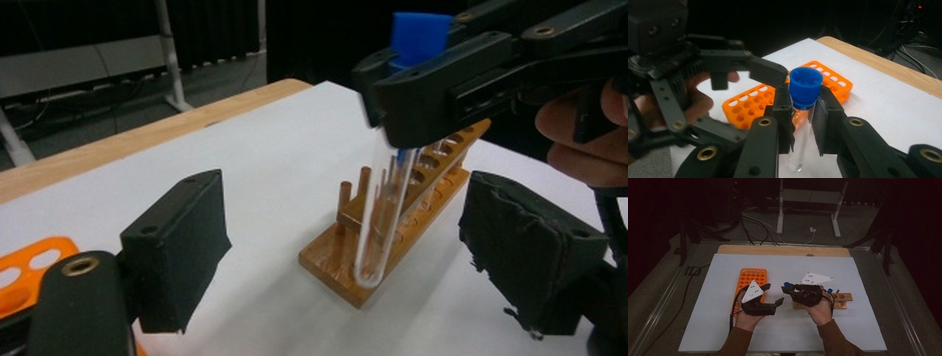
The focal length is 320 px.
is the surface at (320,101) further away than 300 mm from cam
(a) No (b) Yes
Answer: (b) Yes
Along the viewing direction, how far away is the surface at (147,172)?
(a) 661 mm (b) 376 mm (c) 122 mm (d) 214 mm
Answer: (b) 376 mm
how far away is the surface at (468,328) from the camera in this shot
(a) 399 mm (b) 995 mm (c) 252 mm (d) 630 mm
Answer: (c) 252 mm
